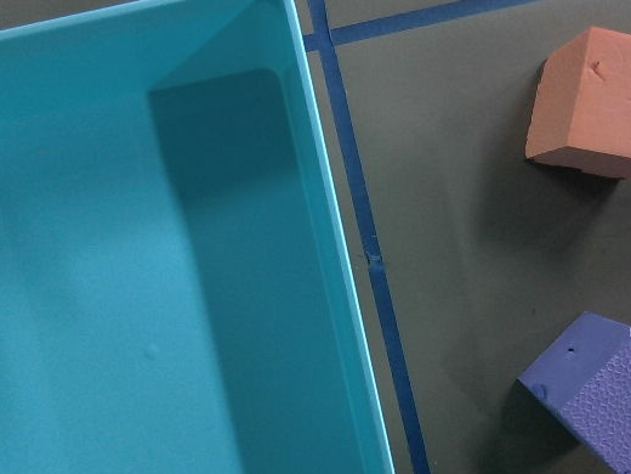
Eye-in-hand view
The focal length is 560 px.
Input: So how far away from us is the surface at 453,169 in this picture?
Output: 33.8 cm
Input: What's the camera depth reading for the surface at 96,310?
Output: 33.5 cm
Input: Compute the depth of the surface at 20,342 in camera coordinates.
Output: 33.4 cm
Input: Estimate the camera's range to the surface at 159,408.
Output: 33.7 cm
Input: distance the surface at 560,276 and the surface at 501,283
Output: 3.6 cm
